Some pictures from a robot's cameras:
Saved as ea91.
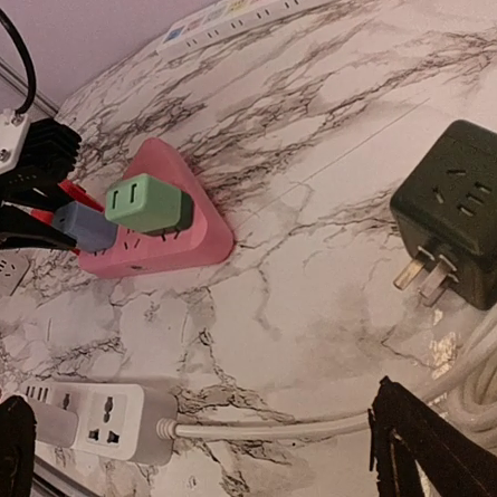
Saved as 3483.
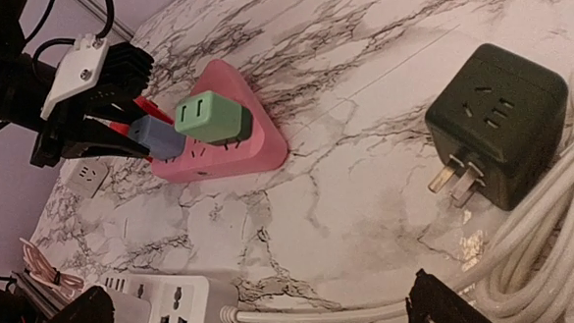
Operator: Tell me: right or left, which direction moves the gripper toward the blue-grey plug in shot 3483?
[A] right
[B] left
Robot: B
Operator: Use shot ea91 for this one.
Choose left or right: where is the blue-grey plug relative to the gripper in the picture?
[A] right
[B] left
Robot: B
